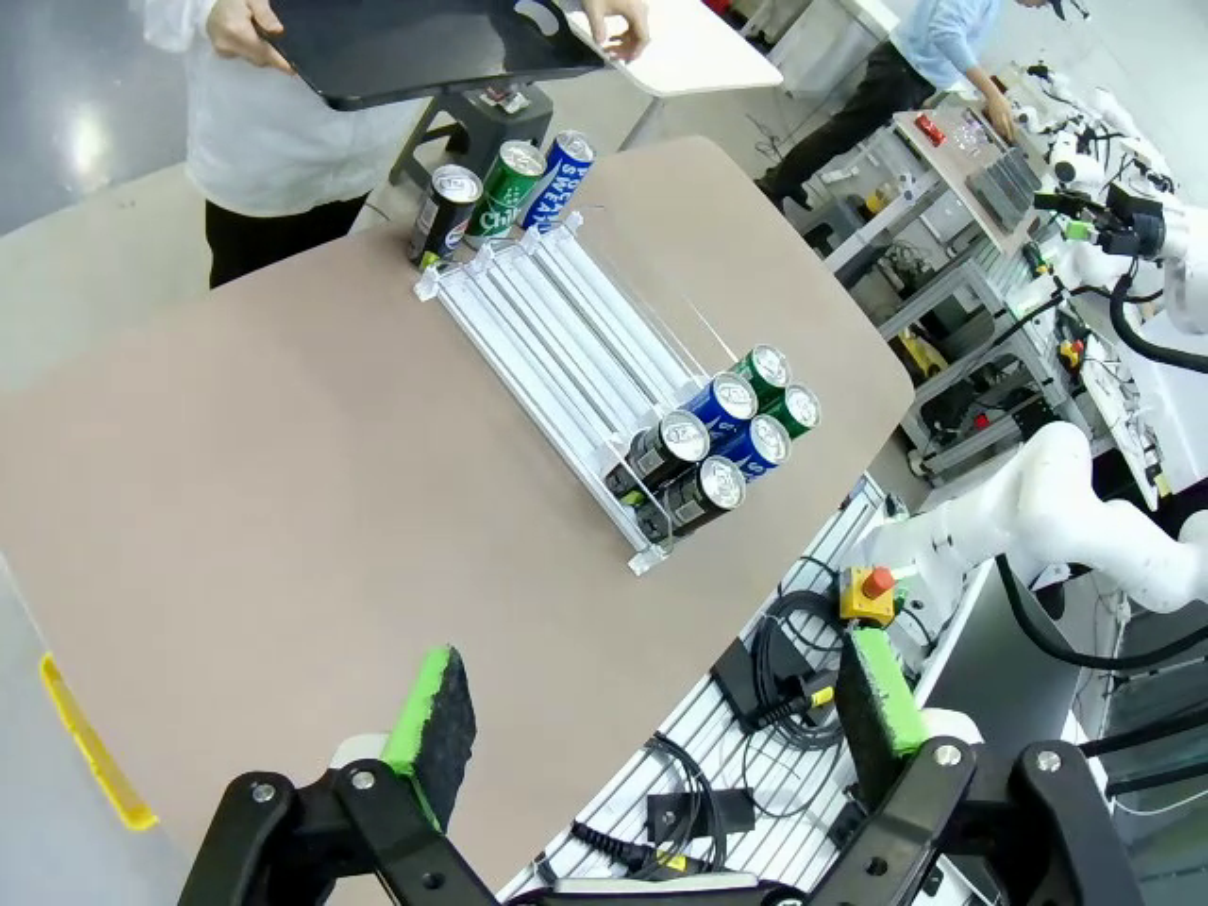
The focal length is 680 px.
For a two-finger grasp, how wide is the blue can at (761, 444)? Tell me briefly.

Roughly 5.9 centimetres.

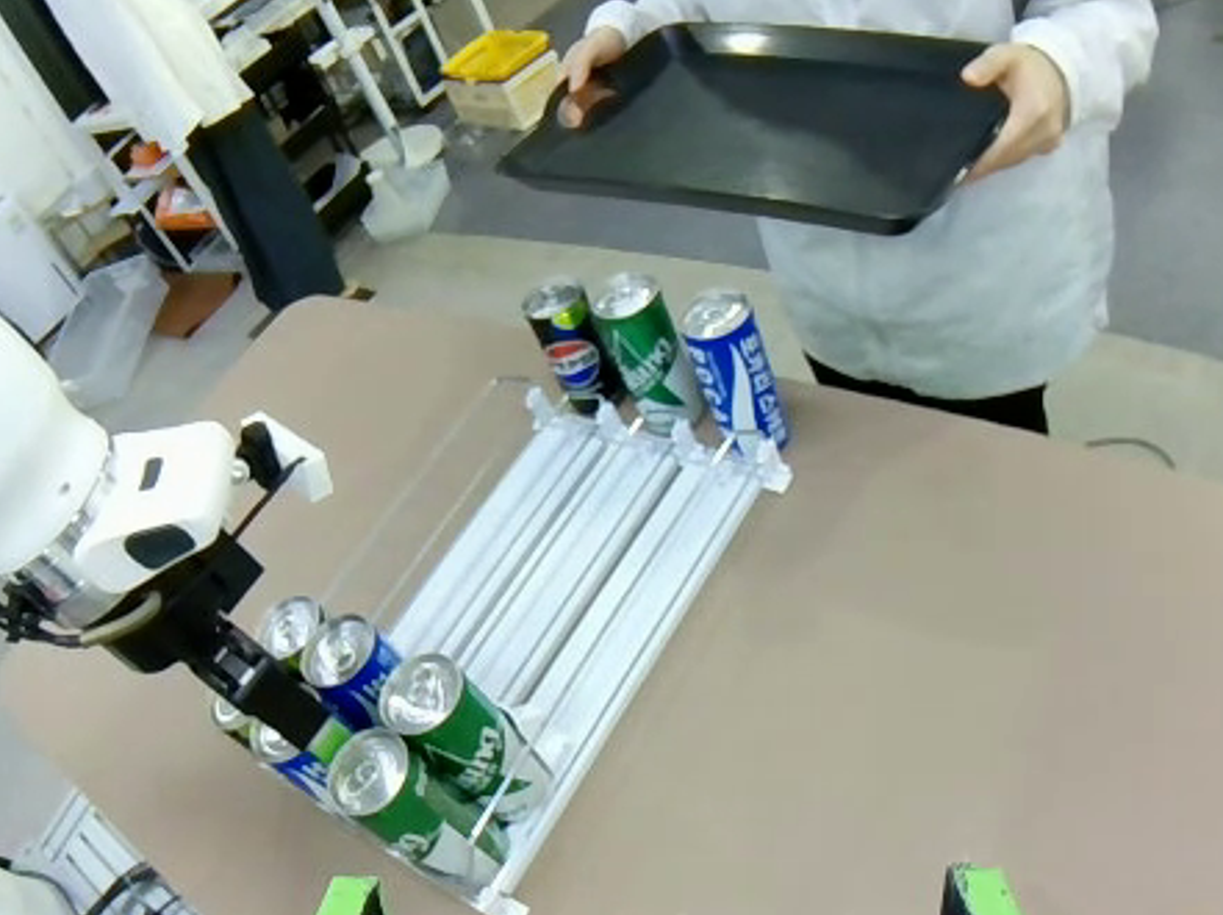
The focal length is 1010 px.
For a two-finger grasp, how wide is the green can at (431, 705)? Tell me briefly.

Roughly 5.1 centimetres.

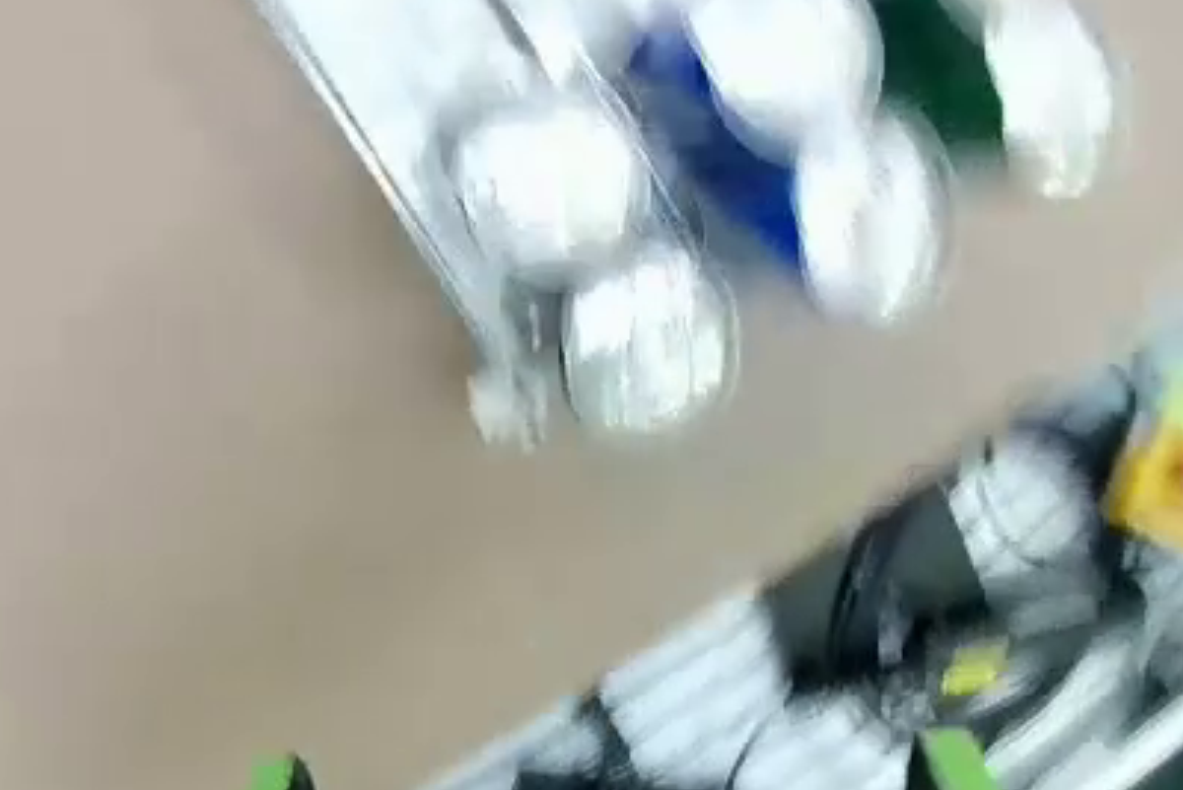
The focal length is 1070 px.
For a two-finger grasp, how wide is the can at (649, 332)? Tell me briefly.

Roughly 5.4 centimetres.

